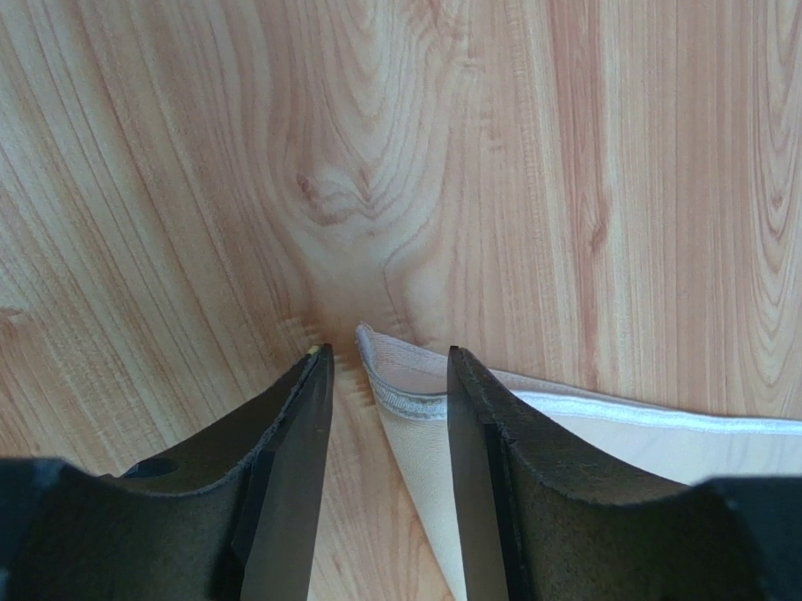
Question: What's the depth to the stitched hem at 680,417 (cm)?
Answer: 25

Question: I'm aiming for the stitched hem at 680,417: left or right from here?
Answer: right

